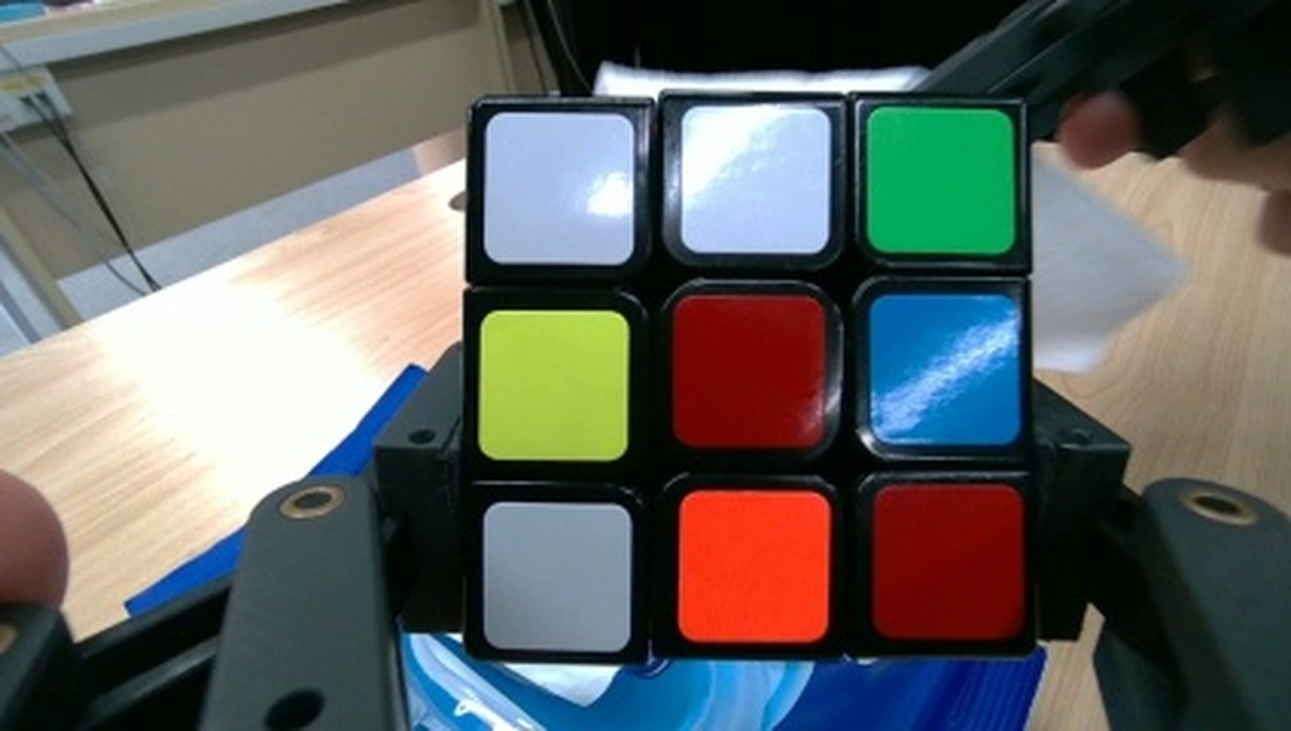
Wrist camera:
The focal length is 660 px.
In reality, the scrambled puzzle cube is 6 centimeters wide.
